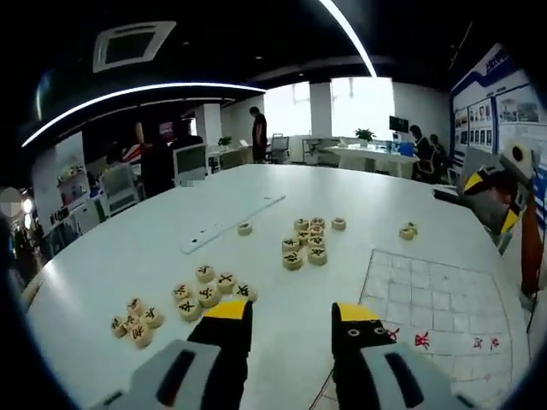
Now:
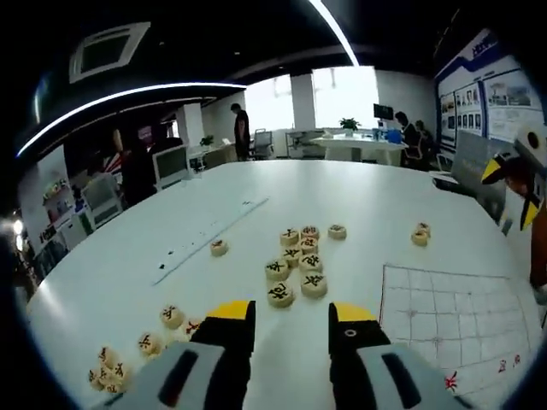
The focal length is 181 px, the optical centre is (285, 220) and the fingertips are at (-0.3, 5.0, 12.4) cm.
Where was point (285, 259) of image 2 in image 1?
[298, 238]
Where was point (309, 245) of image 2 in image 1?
[316, 230]
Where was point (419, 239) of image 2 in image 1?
[406, 234]
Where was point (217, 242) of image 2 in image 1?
[244, 224]
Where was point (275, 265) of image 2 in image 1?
[290, 241]
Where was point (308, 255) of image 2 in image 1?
[314, 237]
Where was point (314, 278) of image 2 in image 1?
[317, 250]
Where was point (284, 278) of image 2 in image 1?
[295, 250]
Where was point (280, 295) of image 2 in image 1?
[292, 259]
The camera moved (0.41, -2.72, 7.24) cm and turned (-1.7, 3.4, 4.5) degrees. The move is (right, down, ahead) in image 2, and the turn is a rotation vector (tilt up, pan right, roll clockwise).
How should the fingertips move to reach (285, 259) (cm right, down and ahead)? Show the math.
Same point in image 1: (298, 238)
Lens distortion: small
With the camera's turn undone = (298, 238) rotated by (1.7, -3.4, -4.5) degrees = (288, 232)
Disparity in y = 232 − 259 = -27 px
Pixels from centre = 232 − 220 = 12 px
Depth = (focal length × move down − pixels from centre × move ahead) ÷ disparity = (181 × (-2.72) − 12 × 7.24) ÷ (-27) = (-492.32 − 86.88) ÷ (-27) = -579.2 ÷ (-27) = 21.5 cm
Right of the camera = (x − centre x) × depth ÷ focal length = (285 − 285) × 21.5 ÷ 181 = 0.0 cm
Down from the camera = (y − centre y) × depth ÷ focal length = (259 − 220) × 21.5 ÷ 181 = 4.6 cm
From the fingertips = (right, down, depth) − fingertips = (0.0, 4.6, 21.5) − (-0.3, 5.0, 12.4) = (0.3, -0.4, 9.1) cm
Between the fingers? no
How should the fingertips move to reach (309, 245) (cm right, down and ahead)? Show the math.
Same point in image 1: (316, 230)
Lens distortion: small
With the camera's turn undone = (316, 230) rotated by (1.7, -3.4, -4.5) degrees = (305, 223)
Disparity in y = 223 − 245 = -22 px
Pixels from centre = 223 − 220 = 3 px
Depth = (focal length × move down − pixels from centre × move ahead) ÷ disparity = (181 × (-2.72) − 3 × 7.24) ÷ (-22) = (-492.32 − 21.72) ÷ (-22) = -514.04 ÷ (-22) = 23.4 cm
Right of the camera = (x − centre x) × depth ÷ focal length = (309 − 285) × 23.4 ÷ 181 = 3.1 cm
Down from the camera = (y − centre y) × depth ÷ focal length = (245 − 220) × 23.4 ÷ 181 = 3.2 cm
From the fingertips = (right, down, depth) − fingertips = (3.1, 3.2, 23.4) − (-0.3, 5.0, 12.4) = (3.4, -1.8, 11.0) cm
Between the fingers? no
